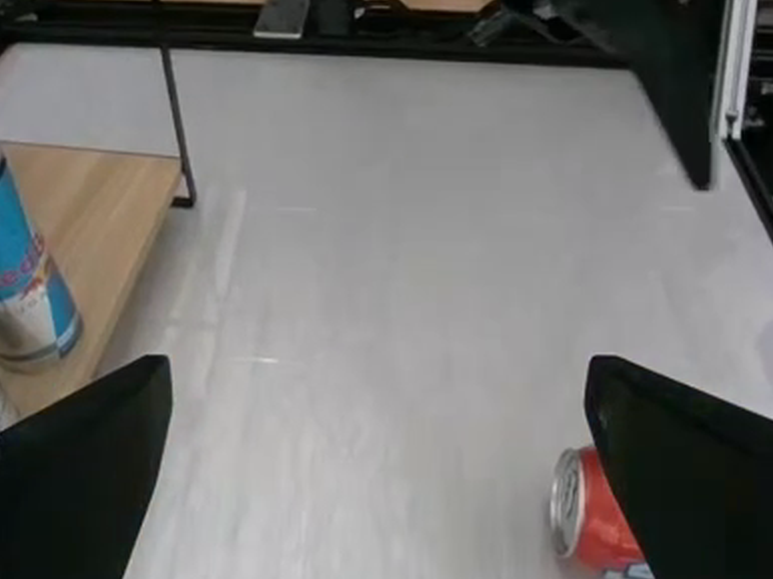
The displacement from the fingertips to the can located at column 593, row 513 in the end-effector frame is 4.7 inches to the right, 6.0 inches down and 5.8 inches forward.
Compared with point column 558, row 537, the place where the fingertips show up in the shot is higher.
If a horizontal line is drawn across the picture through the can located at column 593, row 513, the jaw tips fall above it.
